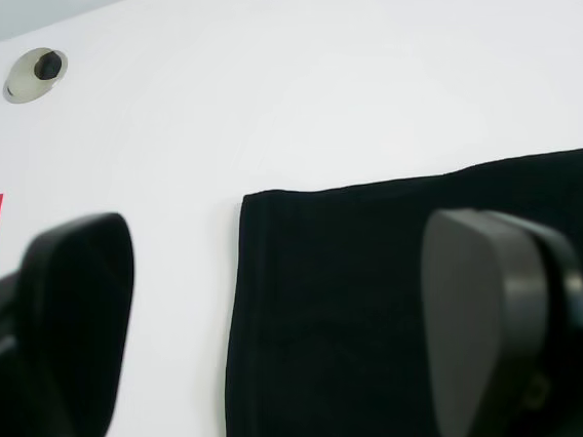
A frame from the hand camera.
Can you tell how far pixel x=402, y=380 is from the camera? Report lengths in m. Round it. About 0.27 meters
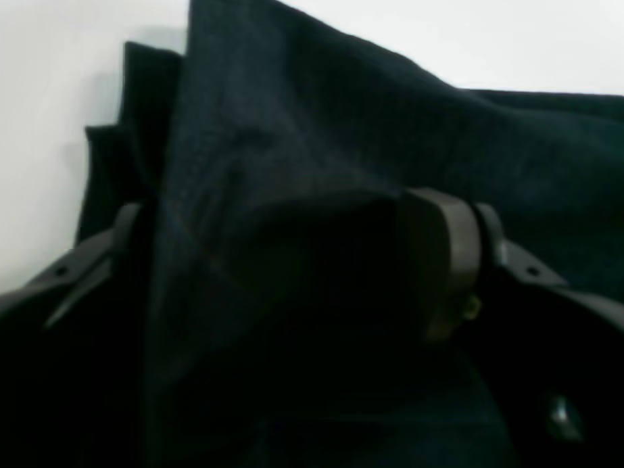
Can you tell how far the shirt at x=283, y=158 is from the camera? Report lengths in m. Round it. About 0.11 meters
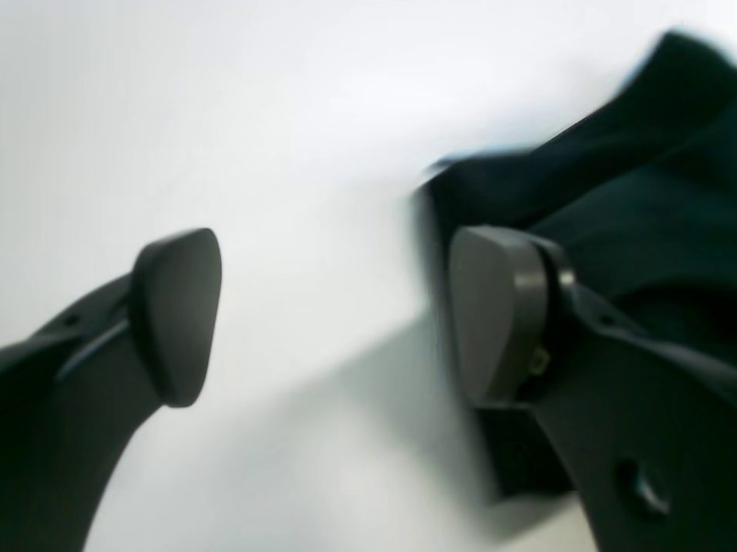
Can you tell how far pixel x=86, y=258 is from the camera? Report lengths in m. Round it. About 0.23 meters
